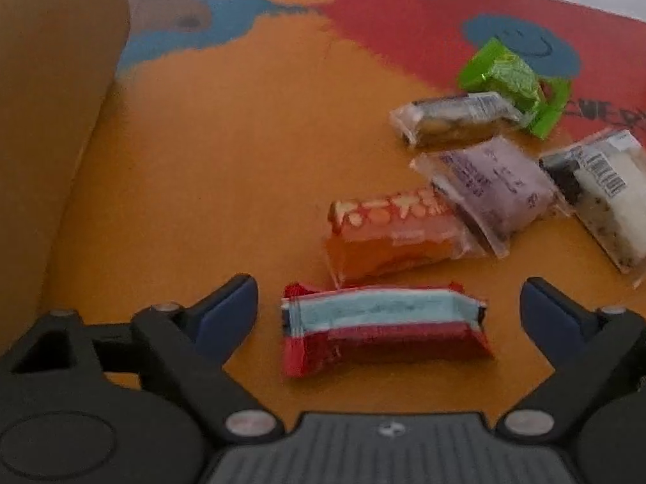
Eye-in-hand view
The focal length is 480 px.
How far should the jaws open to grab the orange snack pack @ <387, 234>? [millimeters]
27

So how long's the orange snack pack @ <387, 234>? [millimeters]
51

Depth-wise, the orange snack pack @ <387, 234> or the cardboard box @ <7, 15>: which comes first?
cardboard box

